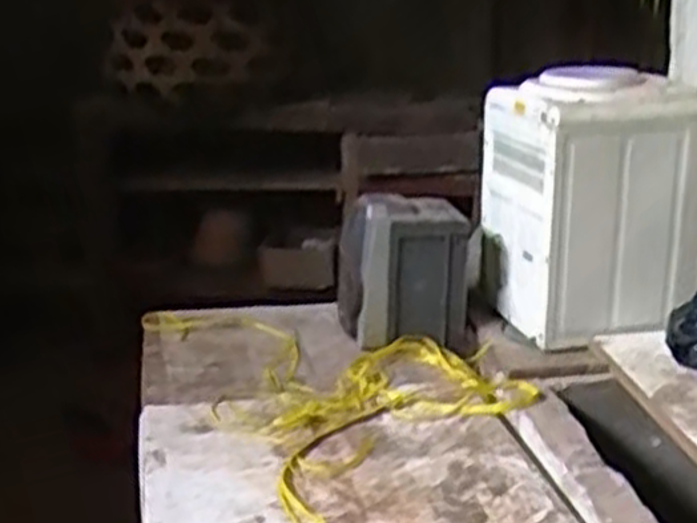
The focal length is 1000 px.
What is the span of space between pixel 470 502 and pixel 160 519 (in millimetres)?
406

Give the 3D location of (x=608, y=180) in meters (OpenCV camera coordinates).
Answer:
(0.429, -0.134, 1.658)

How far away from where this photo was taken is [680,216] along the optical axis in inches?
66.56

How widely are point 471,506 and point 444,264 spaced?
2.032ft

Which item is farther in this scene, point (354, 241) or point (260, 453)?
point (354, 241)

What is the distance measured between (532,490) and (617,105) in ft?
2.192

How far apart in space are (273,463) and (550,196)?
652 mm

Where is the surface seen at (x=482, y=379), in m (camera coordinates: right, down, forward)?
(0.225, 0.199, 1.668)

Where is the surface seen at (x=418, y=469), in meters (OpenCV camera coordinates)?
(0.098, 0.291, 1.387)

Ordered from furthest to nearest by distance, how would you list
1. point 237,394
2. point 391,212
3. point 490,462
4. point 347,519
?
point 391,212 > point 237,394 > point 490,462 > point 347,519

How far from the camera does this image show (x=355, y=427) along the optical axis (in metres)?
1.508

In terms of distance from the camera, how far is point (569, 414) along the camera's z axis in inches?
58.56

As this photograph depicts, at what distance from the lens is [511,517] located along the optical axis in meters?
1.275

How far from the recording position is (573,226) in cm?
167.3

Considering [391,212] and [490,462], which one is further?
[391,212]

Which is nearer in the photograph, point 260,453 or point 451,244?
point 260,453

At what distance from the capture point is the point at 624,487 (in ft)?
4.279

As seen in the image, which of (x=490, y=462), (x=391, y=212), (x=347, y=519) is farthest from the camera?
(x=391, y=212)

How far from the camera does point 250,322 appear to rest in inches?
76.07

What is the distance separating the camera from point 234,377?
1682 mm

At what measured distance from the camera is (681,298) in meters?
1.723

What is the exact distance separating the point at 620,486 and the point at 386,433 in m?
0.358

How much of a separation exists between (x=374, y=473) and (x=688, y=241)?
0.712m
